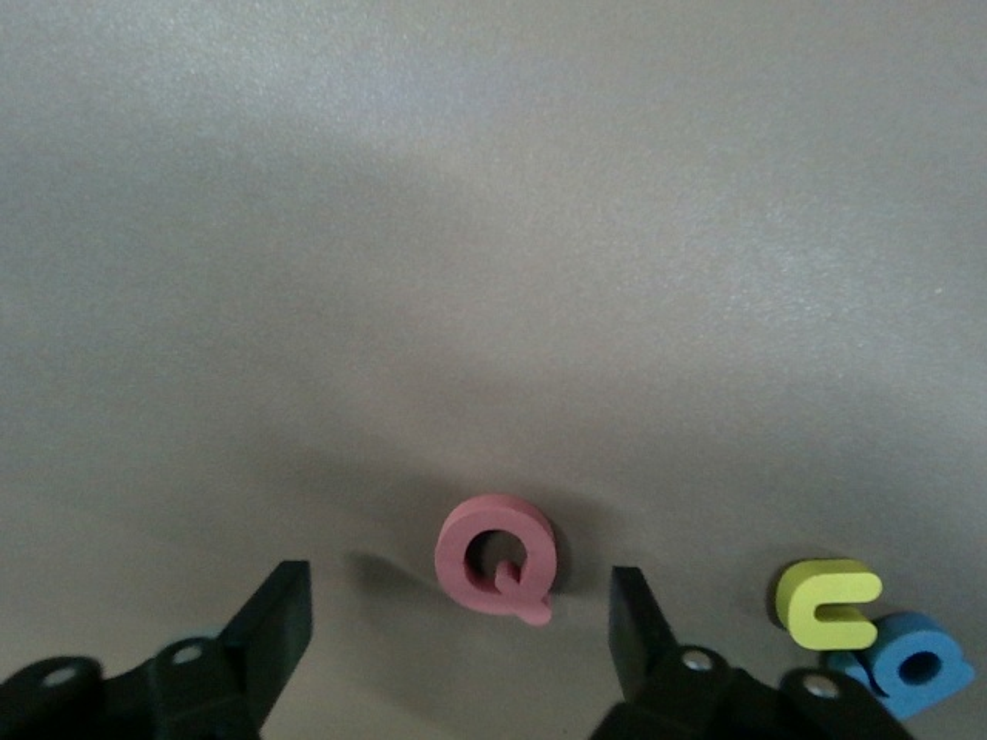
<question>Are both of these false from the camera's view: 'the blue letter at pixel (915, 663) is right of the gripper' and 'the gripper is left of the blue letter at pixel (915, 663)'?
A) no
B) yes</question>
<answer>A) no</answer>
<question>Using clock directions with 12 straight ahead, is the blue letter at pixel (915, 663) nearer 9 o'clock or 3 o'clock for someone in front of the camera facing it?
A) 9 o'clock
B) 3 o'clock</question>
<answer>A) 9 o'clock</answer>
<question>Judged from the camera's view, is the sentence 'the yellow letter at pixel (827, 600) is not on the gripper's left' false or true?
A) false
B) true</question>
<answer>B) true</answer>
